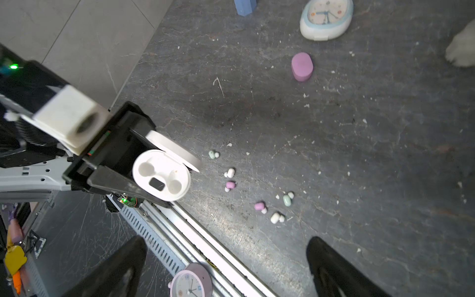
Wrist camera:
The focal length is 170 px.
how far away is the white bud from the gripper's fingertips in x, y and z? use m and camera axes x right, y down, z forward, measuring from the fingertips.
Answer: 0.098, 0.082, 0.246
